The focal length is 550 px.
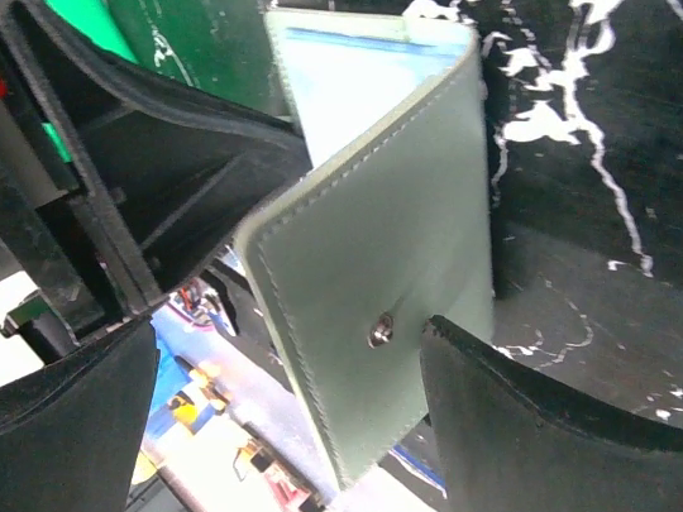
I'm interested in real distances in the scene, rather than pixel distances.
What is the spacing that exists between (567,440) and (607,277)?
95mm

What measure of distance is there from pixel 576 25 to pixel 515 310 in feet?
0.328

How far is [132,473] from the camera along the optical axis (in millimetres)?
122

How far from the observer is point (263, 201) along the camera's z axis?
198 millimetres

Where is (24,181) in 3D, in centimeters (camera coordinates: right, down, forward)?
(-7.5, -1.8, 12.3)

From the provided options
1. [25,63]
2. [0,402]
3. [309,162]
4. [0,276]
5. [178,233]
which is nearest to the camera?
[0,402]

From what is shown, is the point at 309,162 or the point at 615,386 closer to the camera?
the point at 615,386

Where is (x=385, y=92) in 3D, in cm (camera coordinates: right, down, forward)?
(1.3, -4.8, 16.4)

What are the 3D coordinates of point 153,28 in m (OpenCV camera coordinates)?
(-0.084, -0.102, 0.239)

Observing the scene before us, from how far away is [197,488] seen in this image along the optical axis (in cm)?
211.9

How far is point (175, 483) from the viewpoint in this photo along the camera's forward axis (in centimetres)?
215.2

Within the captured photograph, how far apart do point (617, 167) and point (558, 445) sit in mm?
81

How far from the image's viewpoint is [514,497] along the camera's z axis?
0.088m

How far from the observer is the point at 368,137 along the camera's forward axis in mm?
115

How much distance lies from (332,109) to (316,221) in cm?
8.6

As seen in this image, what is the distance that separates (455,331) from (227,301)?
339 mm

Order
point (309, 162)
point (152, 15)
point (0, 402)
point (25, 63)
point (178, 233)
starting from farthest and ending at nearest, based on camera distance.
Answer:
point (152, 15) > point (309, 162) > point (178, 233) > point (25, 63) > point (0, 402)

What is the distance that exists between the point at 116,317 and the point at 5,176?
2.17 inches

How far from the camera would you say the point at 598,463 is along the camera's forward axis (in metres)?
0.065

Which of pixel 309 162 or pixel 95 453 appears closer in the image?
pixel 95 453

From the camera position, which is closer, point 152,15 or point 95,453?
point 95,453

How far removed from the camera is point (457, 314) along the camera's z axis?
173 millimetres

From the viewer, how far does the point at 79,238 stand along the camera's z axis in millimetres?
143
